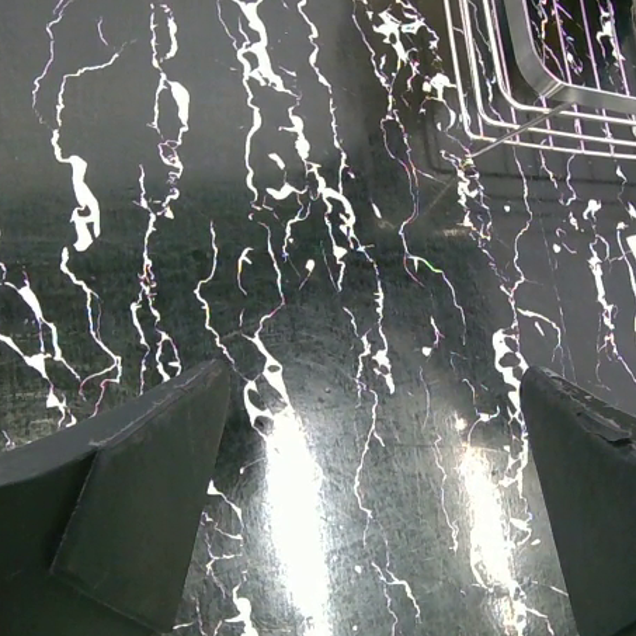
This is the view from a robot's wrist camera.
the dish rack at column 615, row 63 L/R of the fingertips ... Right.
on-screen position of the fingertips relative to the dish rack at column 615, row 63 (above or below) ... Below.
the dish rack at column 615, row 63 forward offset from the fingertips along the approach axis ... 0.389 metres.
